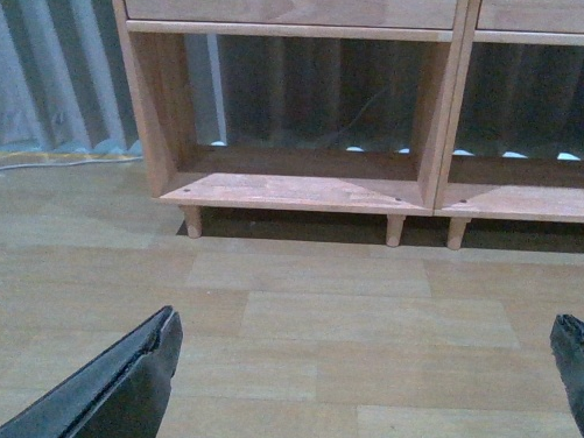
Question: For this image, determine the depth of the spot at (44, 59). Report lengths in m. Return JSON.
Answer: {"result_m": 1.238}

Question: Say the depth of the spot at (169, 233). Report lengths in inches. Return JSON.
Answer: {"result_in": 42.2}

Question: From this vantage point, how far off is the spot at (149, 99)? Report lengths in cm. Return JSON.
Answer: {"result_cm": 95.2}

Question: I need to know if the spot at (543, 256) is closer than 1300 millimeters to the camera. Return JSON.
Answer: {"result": true}

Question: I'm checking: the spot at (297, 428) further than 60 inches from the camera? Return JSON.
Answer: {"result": false}

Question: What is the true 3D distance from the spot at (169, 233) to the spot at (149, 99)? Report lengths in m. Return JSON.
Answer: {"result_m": 0.297}

